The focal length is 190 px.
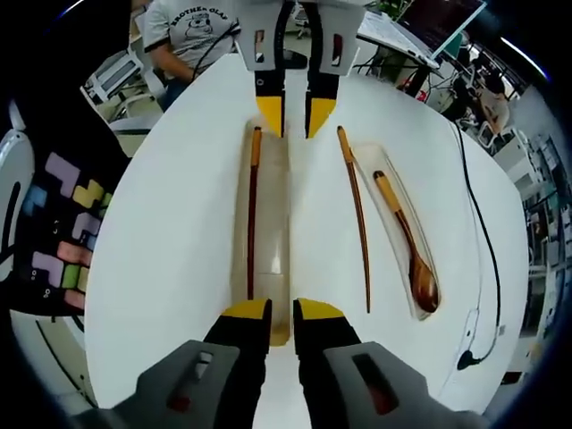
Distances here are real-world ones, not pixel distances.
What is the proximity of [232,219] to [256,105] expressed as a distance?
0.570 feet

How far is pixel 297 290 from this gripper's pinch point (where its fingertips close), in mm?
39

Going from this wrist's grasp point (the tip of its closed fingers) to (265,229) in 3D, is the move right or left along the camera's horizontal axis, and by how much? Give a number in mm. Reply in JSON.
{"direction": "left", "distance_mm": 28}

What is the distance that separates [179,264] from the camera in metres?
0.163

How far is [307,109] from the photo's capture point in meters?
0.133

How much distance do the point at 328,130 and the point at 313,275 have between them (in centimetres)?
18.2

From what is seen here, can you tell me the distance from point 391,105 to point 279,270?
0.348 meters

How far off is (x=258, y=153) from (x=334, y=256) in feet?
0.446

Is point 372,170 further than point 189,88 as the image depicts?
No

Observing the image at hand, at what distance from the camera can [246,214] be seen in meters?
0.181

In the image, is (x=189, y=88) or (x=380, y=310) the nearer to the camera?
(x=380, y=310)

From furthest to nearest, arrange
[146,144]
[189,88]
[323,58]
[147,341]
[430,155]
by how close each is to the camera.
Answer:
[189,88] → [430,155] → [146,144] → [147,341] → [323,58]

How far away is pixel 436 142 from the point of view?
251mm

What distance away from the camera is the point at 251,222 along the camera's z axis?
0.179 meters

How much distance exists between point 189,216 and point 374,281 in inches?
8.03

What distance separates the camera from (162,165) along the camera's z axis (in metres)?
0.199

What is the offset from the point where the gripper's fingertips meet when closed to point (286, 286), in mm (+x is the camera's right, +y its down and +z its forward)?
(-9, 10, 35)

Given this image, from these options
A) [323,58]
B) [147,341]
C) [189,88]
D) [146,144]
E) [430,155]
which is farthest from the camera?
[189,88]

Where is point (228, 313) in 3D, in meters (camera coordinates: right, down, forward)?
(-0.026, 0.047, 0.077)

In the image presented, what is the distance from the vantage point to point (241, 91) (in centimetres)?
25.1

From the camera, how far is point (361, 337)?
0.486 ft

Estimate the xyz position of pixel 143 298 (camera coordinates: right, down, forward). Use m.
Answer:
(-0.151, 0.092, 0.146)

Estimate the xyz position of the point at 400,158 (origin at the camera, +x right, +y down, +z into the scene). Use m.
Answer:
(0.168, -0.080, 0.224)

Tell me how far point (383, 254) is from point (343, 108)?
0.719 ft

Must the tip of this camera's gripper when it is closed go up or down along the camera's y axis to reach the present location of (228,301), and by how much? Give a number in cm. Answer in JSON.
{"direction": "down", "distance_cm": 2.6}

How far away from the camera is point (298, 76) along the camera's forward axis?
0.902 feet

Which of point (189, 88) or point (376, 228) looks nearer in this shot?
point (376, 228)
